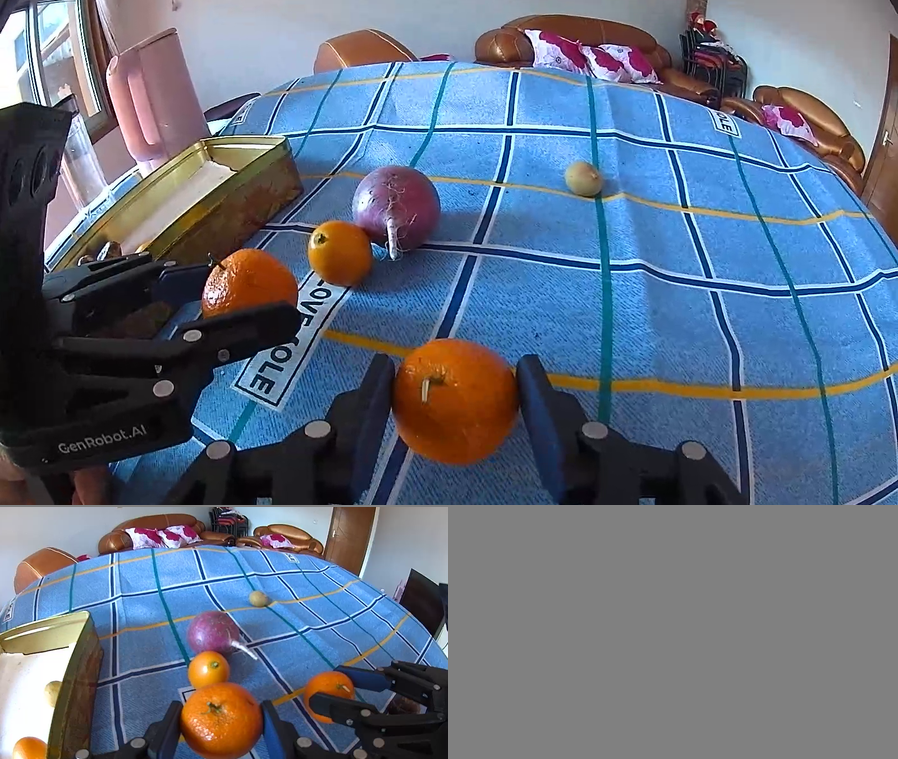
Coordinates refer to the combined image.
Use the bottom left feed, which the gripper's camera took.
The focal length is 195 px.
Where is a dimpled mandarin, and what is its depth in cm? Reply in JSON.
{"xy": [221, 720], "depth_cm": 9.2}
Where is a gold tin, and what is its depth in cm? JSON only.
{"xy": [76, 680], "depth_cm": 12.2}
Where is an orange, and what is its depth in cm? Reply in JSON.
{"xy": [327, 690], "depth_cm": 13.5}
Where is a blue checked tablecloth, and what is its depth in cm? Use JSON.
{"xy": [290, 616], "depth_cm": 28.0}
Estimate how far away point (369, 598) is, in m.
0.330
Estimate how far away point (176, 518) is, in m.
2.533
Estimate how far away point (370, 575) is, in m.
2.913
